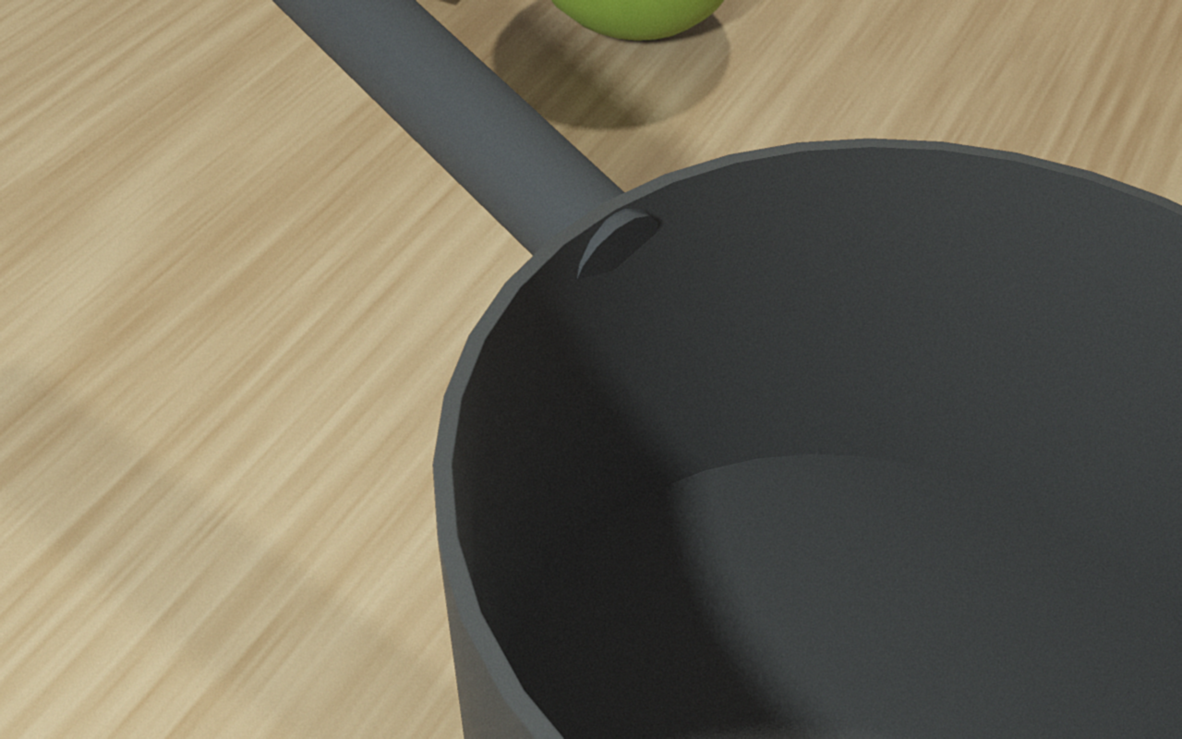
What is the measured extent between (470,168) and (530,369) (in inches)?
1.71

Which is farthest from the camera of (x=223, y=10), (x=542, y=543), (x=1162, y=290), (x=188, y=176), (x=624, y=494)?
(x=223, y=10)

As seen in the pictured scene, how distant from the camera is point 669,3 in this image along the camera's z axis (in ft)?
1.458

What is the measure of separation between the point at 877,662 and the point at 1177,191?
20.8cm

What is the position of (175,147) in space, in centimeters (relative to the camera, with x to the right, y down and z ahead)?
(-12.8, -6.9, 43.1)

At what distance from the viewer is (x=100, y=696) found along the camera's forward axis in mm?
297

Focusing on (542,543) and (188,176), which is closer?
(542,543)

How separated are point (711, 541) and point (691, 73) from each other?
199 mm

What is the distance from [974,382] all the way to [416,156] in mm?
193

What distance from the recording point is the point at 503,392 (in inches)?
10.09

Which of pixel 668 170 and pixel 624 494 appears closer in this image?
pixel 624 494

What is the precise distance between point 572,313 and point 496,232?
14.0cm

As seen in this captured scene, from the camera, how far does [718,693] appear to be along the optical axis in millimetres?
296

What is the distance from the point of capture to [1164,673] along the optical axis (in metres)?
0.302

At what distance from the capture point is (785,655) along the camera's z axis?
30.3 centimetres

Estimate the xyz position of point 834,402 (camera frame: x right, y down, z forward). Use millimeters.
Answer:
(58, 8, 331)

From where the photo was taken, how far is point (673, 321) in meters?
0.298

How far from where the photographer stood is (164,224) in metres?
0.406

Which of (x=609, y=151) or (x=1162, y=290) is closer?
(x=1162, y=290)

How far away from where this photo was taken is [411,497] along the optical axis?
0.337m

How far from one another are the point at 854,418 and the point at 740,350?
1.56 inches

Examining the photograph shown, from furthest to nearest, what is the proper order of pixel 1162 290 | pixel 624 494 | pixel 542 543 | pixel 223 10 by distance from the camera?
pixel 223 10, pixel 624 494, pixel 542 543, pixel 1162 290

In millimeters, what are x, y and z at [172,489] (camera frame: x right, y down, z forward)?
(-101, 29, 337)
